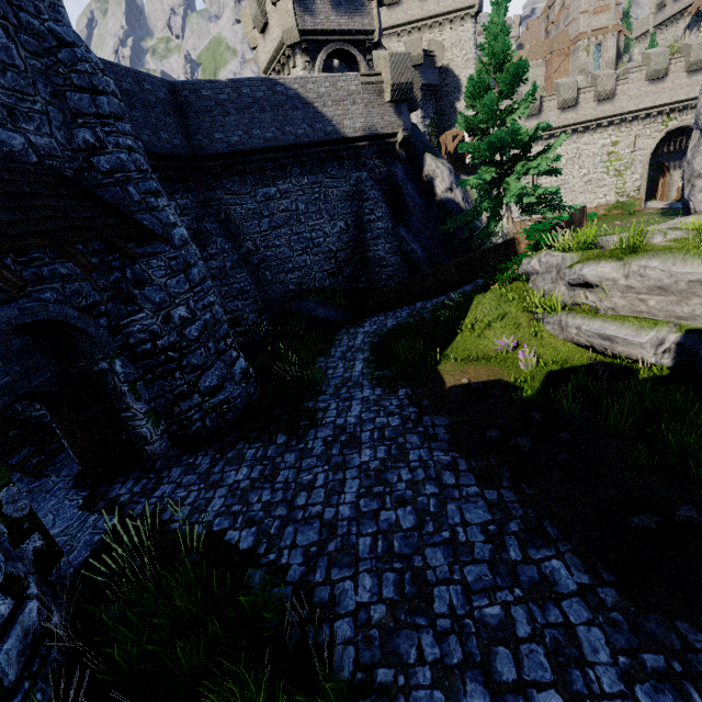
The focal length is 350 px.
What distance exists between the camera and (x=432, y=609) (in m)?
4.42

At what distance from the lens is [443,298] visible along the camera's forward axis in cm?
1517

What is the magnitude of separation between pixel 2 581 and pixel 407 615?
518cm

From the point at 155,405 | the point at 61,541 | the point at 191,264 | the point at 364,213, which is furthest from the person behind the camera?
the point at 364,213

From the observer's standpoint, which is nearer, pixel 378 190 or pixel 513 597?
pixel 513 597

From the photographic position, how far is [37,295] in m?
6.22

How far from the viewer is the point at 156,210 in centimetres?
891

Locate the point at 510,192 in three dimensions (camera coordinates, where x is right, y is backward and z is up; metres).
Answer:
(7.00, -15.39, 6.95)

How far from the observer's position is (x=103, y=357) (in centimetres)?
756

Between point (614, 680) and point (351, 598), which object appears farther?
point (351, 598)

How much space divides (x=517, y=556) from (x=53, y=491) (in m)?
10.1

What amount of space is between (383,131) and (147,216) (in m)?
13.6

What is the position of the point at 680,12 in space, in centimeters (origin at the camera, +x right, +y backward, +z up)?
(4226, -4500, 4338)

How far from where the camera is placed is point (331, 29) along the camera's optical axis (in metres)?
19.0

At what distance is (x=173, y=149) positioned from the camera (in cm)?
1326

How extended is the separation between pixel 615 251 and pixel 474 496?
746cm

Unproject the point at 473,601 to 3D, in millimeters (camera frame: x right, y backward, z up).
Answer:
(1530, -4391, -3135)

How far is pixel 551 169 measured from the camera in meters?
15.2

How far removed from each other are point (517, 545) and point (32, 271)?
29.7ft

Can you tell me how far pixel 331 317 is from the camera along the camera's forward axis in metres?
17.2

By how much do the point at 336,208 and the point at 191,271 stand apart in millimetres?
10548

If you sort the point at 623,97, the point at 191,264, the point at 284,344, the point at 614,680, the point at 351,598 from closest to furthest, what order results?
the point at 614,680, the point at 351,598, the point at 191,264, the point at 284,344, the point at 623,97
